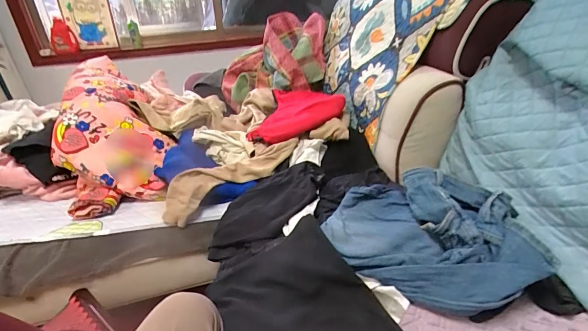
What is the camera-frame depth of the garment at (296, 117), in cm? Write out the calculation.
Opposite edges: (247, 137), (344, 98)
Actual size across the view ~ 34.7 cm
Size in the image = sqrt((344 - 247)**2 + (137 - 98)**2) = 105 px
Focal length ~ 330 px
Distance from the camera = focal length * actual size / size in the image = 330 * 34.7 / 105 = 109.1 cm
